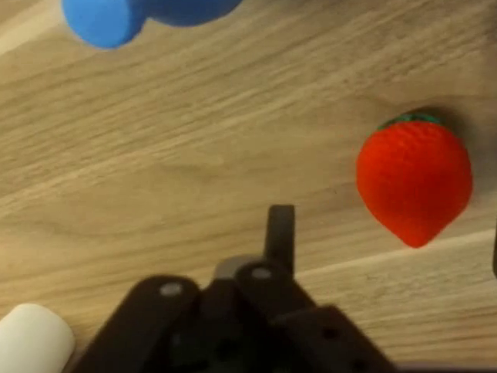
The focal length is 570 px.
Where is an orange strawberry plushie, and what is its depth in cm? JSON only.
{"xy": [413, 159], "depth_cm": 18.4}
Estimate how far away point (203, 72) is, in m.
0.242
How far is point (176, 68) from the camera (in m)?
0.245
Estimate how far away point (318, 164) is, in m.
0.250
